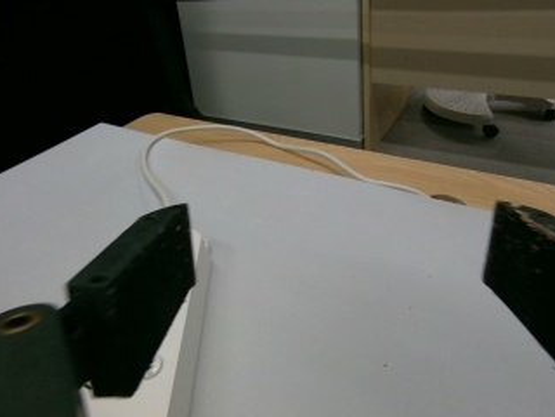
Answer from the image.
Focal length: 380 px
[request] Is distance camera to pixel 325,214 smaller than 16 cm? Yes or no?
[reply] No
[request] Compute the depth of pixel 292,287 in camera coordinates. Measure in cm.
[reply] Around 30.9 cm
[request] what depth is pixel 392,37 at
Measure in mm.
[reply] Around 1326 mm
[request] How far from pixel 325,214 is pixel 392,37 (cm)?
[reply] Around 119.1 cm
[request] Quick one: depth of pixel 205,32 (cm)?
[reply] Around 164.7 cm
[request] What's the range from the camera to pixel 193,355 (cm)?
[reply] Around 26.2 cm
